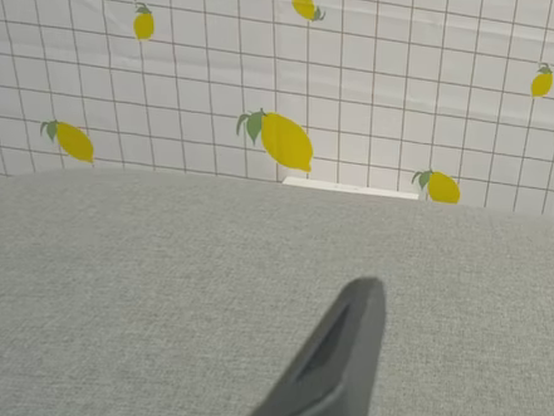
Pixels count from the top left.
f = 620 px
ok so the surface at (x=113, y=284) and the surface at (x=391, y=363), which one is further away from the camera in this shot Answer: surface at (x=113, y=284)
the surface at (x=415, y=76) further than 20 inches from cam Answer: yep
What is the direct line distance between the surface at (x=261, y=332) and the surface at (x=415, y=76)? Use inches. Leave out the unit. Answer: 26.8
